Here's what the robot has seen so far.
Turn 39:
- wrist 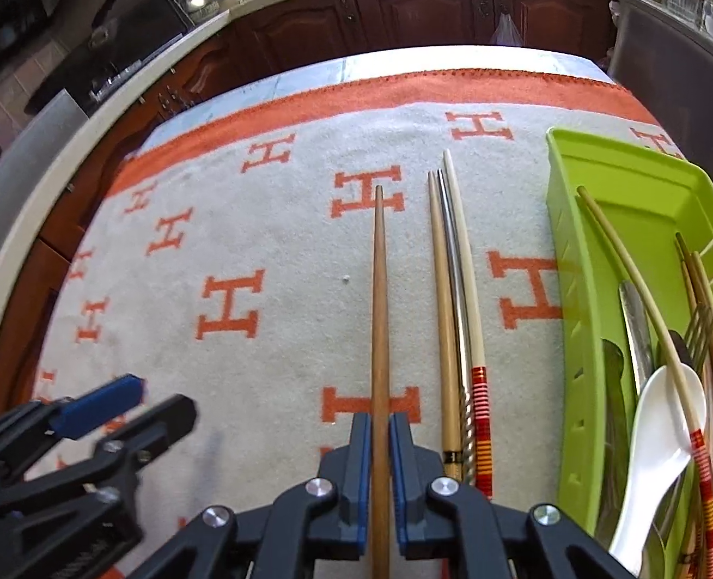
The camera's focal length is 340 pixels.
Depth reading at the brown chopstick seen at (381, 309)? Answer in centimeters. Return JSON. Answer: {"result_cm": 14.8}
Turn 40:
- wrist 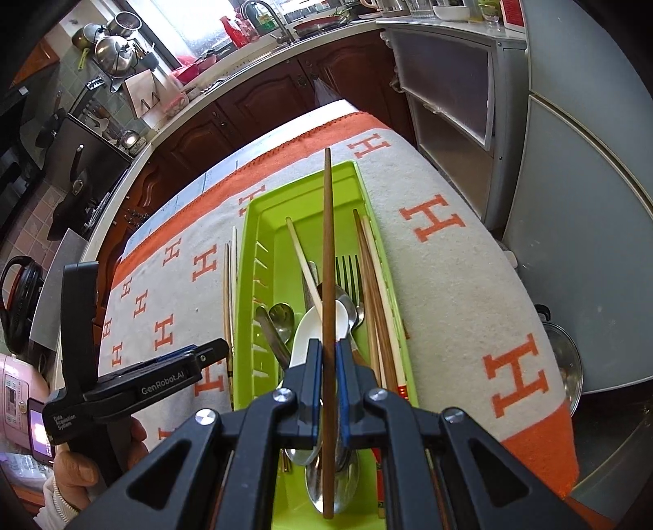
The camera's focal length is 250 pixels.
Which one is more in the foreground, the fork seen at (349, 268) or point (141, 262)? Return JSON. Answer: {"result": "fork seen at (349, 268)"}
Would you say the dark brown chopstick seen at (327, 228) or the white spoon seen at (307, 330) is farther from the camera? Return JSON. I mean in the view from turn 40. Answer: {"result": "white spoon"}
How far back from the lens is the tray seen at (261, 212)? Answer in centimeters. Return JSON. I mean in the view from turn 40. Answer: {"result_cm": 25.1}
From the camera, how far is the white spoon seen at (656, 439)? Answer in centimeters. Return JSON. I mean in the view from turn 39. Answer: {"result_cm": 8.5}
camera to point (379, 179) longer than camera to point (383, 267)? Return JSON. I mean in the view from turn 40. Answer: {"result": true}
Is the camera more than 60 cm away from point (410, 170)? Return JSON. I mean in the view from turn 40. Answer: {"result": false}
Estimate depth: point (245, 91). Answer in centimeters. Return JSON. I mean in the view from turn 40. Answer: {"result_cm": 73.2}
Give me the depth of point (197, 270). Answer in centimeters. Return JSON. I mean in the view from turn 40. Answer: {"result_cm": 30.5}
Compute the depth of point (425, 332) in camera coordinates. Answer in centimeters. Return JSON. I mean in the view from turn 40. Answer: {"result_cm": 16.7}
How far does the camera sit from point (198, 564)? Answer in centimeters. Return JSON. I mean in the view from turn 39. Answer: {"result_cm": 4.3}
